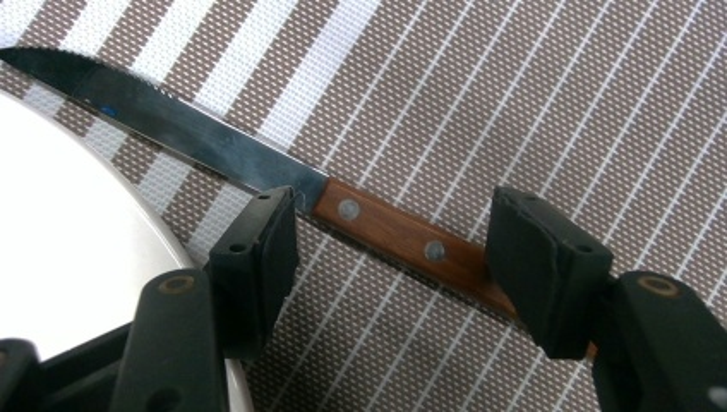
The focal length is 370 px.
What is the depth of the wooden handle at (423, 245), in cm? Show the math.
Actual size ≈ 1.4 cm
Endpoints: (412, 268), (433, 225)
Size in the image = √((433 - 412)² + (268 - 225)²) = 48 px
Distance = focal length · actual size / size in the image = 370 · 1.4 / 48 = 10.8 cm
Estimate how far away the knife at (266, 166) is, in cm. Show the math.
Actual size ≈ 1.4 cm
Endpoints: (254, 191), (274, 150)
Size in the image = √((274 - 254)² + (191 - 150)²) = 46 px
Distance = focal length · actual size / size in the image = 370 · 1.4 / 46 = 11.3 cm
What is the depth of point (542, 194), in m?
0.119
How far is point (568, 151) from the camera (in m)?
0.119
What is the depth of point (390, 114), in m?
0.118
